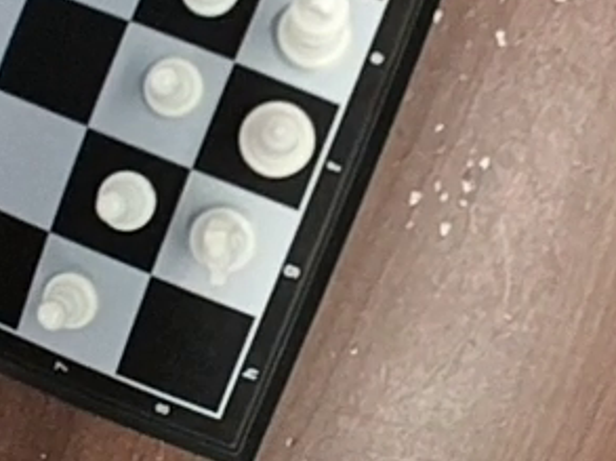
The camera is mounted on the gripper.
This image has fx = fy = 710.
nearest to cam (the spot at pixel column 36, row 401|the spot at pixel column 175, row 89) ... the spot at pixel column 175, row 89
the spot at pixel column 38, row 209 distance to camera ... 7 inches
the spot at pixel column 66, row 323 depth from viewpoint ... 8 inches
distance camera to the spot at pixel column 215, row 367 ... 8 inches
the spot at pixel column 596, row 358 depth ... 9 inches
